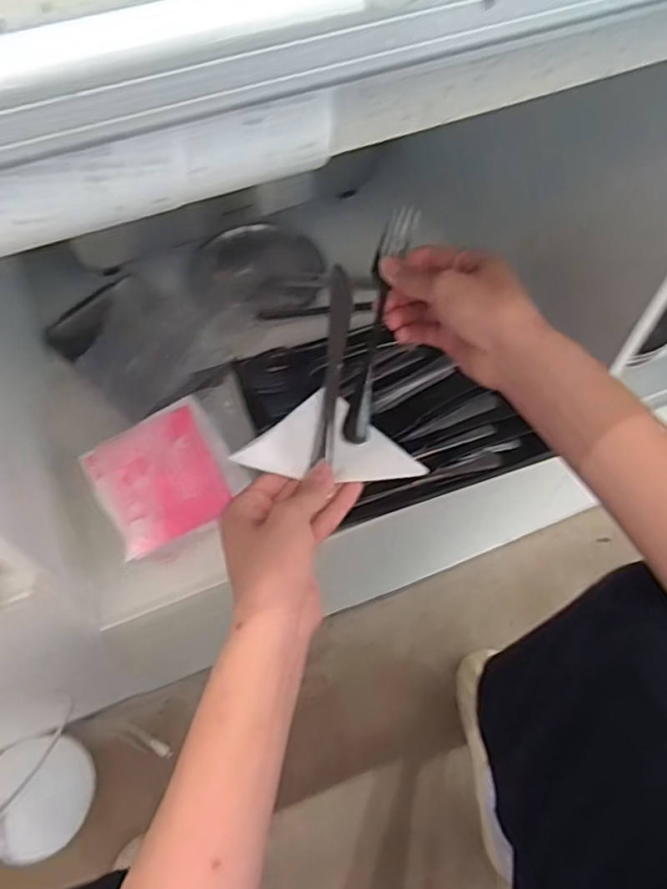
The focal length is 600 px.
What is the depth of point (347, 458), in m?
0.44
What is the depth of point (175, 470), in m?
0.53
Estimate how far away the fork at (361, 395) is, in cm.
44.7
